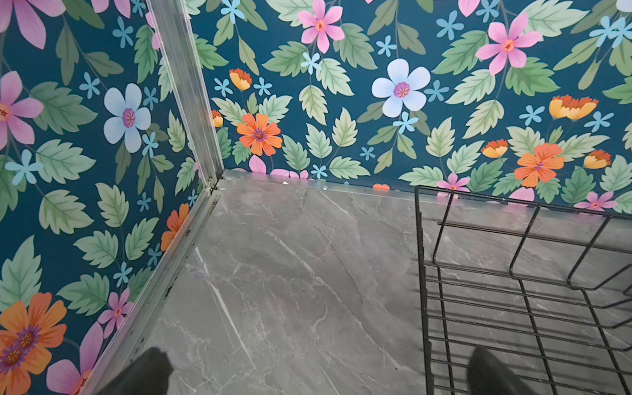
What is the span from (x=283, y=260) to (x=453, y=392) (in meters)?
0.268

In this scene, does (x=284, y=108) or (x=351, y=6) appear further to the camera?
(x=284, y=108)

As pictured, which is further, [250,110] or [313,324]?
[250,110]

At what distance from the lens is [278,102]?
1.726 feet

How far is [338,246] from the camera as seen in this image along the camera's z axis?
1.641 feet

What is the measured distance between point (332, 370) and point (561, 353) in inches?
11.31

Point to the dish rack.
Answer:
[426, 292]

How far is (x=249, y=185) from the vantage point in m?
0.596

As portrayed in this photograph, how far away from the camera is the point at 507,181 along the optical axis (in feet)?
1.787

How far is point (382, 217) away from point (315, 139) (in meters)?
0.177

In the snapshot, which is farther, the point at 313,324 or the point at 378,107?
the point at 378,107

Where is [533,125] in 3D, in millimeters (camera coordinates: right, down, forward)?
(339, -105, 474)

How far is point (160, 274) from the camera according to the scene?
0.485 meters

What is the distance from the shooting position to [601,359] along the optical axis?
0.382 metres

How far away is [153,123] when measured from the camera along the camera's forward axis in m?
0.477

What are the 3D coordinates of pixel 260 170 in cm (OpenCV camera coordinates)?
(-11.2, -5.2, 63.0)

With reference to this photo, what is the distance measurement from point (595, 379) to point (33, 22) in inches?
27.77

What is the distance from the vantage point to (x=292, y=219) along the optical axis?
1.769ft
